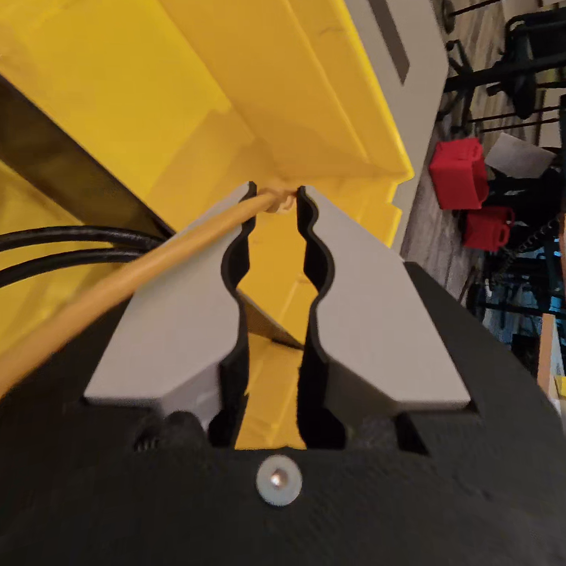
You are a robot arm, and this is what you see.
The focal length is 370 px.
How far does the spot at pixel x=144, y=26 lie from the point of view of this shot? 0.195 m
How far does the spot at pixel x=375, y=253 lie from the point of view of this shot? 0.098 m
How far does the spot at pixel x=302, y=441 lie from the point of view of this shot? 0.203 m
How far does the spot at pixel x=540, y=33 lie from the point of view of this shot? 2.073 m
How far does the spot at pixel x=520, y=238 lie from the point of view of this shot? 3.266 m
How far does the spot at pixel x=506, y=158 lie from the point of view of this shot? 3.070 m
